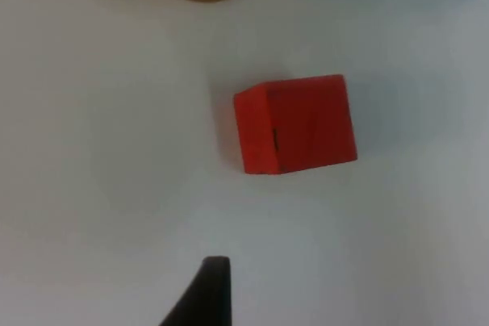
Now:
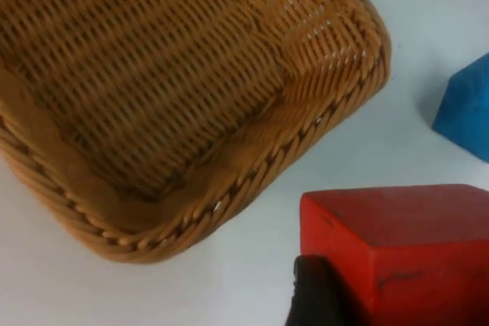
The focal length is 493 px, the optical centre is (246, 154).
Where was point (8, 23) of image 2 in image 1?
out of view
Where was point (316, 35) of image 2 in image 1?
out of view
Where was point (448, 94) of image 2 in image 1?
out of view
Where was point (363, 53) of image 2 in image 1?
out of view
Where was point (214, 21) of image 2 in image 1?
out of view
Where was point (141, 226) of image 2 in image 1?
out of view
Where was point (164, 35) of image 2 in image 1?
out of view
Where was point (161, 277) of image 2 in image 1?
[195, 45]
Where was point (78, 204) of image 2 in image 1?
out of view
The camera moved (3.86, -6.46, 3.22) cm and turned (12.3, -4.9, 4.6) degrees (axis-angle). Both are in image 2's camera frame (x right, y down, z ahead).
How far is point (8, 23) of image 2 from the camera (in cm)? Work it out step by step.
Match in image 1: out of view, so can't triangulate
Estimated depth ~ 27.2 cm
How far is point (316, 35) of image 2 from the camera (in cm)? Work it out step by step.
Match in image 1: out of view, so can't triangulate
Estimated depth ~ 29.1 cm
